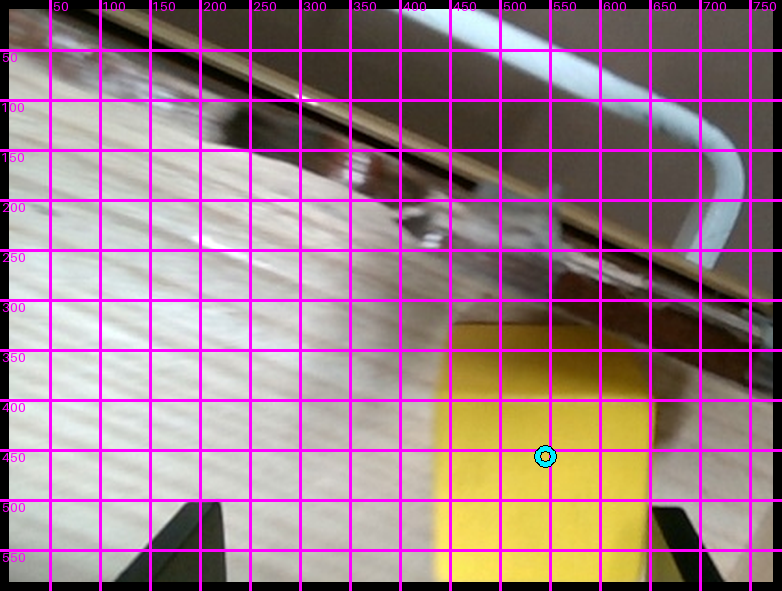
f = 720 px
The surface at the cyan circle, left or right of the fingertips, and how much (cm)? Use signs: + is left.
-2.3
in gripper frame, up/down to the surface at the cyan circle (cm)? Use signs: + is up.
1.9
